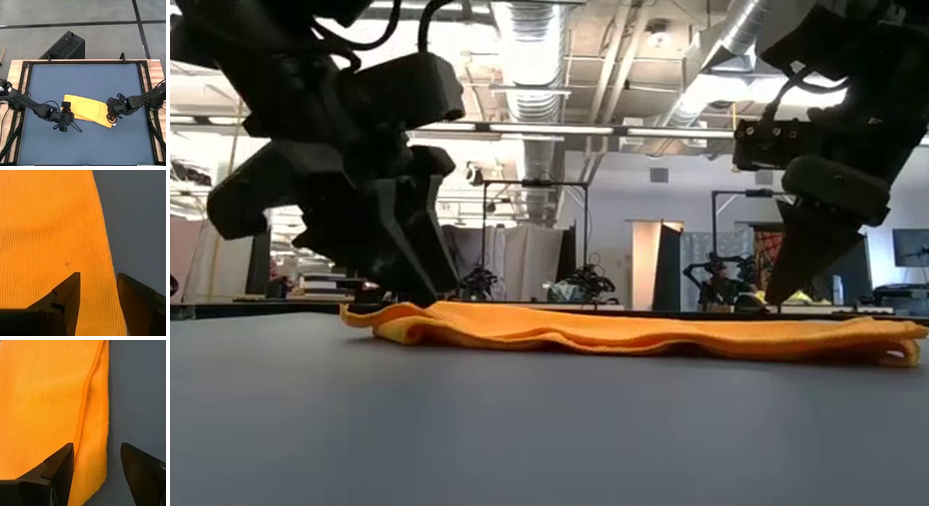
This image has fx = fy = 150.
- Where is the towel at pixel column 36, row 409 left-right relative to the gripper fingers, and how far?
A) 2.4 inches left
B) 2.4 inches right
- A)
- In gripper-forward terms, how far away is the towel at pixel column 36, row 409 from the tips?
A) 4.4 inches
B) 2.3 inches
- B)
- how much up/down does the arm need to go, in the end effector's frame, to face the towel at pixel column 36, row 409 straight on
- 0.6 inches up
